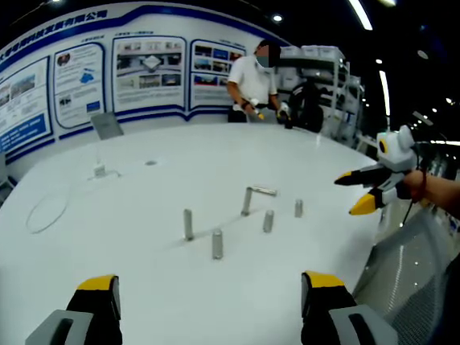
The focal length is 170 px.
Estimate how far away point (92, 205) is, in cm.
33.8
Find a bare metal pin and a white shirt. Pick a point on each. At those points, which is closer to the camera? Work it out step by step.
Bare metal pin: at (217, 250), depth ≈ 24.5 cm
White shirt: at (255, 81), depth ≈ 131.0 cm
Comparison: 24.5 < 131.0
Closer: bare metal pin
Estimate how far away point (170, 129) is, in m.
1.015
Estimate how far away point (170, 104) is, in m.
2.013
